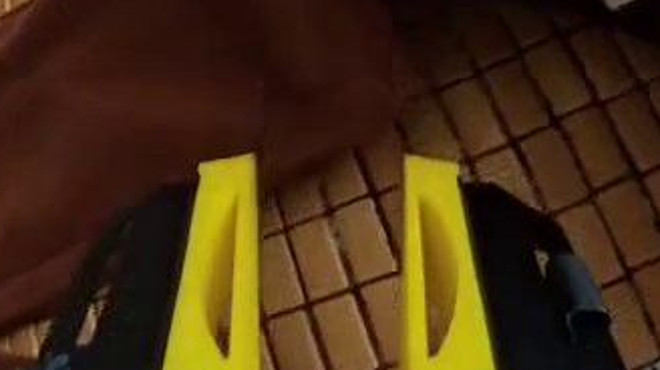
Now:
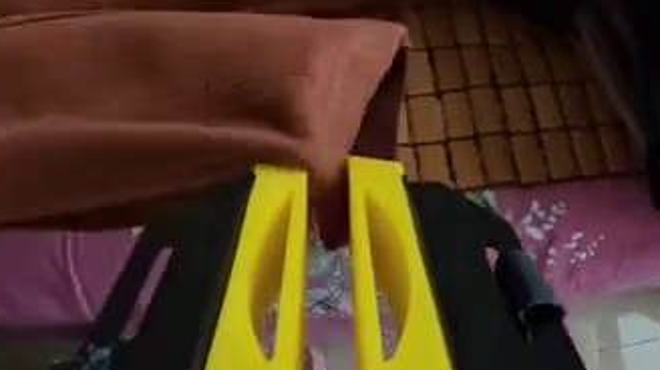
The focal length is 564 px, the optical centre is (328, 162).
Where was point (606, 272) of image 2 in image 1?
out of view
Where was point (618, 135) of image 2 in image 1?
out of view
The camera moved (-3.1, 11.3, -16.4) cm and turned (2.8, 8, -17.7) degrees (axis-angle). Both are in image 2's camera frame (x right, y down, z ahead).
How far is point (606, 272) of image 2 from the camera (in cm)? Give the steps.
In image 1: out of view, so can't triangulate
Depth ≈ 39.3 cm
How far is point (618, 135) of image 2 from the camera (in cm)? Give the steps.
In image 1: out of view, so can't triangulate
Depth ≈ 39.5 cm
